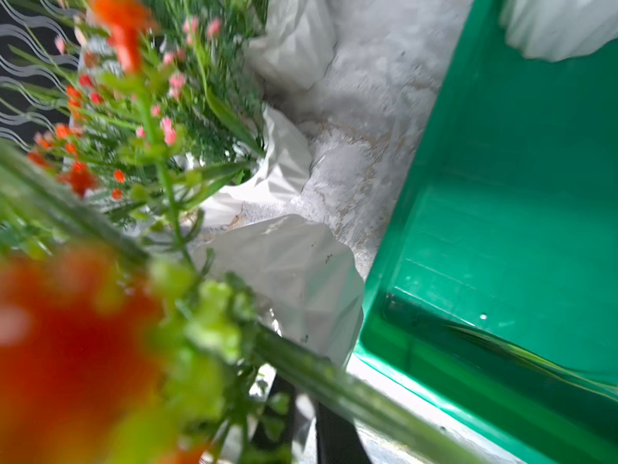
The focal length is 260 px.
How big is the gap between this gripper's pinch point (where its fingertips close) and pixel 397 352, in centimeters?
14.1

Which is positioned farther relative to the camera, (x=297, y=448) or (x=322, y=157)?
(x=322, y=157)

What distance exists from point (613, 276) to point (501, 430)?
0.442 feet

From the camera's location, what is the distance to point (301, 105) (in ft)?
0.97

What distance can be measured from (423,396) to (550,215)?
16.6 centimetres

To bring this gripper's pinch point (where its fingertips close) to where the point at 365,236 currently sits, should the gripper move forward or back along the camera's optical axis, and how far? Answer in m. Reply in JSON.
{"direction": "forward", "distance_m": 0.168}

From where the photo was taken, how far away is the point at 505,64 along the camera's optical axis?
0.22 meters

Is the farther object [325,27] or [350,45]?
[350,45]

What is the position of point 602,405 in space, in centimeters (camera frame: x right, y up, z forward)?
(21.8, -12.0, 19.6)

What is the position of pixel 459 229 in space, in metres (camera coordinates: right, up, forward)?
(0.133, 0.003, 0.231)

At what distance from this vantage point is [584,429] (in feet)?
0.65

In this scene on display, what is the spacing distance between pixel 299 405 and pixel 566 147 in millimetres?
264

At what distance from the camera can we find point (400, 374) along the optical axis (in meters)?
0.19

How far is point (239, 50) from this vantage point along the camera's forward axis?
0.786 feet

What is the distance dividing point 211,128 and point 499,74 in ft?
0.82

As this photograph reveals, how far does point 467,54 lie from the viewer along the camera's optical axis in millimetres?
182

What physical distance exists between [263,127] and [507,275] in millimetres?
239

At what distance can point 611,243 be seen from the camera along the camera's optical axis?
19.3 centimetres

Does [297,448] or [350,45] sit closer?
[297,448]

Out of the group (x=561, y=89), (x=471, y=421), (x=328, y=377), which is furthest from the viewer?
(x=561, y=89)

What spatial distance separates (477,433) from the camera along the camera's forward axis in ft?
0.58

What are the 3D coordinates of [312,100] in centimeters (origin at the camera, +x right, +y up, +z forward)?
(0.4, 13.8, 29.0)

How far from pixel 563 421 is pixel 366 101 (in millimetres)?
298

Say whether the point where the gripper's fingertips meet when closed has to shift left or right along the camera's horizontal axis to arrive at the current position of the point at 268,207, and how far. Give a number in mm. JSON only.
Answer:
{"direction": "left", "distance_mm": 49}

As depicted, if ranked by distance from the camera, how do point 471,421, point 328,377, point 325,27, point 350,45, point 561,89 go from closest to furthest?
point 328,377
point 471,421
point 561,89
point 325,27
point 350,45

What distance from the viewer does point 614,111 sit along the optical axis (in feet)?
0.63

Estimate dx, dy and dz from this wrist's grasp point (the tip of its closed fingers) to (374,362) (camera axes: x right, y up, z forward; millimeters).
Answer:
(50, -44, 104)
